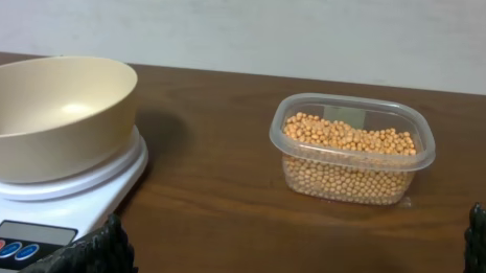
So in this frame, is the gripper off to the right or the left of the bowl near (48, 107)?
right
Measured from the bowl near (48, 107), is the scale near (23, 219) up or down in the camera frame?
down
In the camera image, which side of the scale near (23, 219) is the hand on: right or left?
right
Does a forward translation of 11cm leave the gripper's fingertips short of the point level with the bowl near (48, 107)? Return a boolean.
True
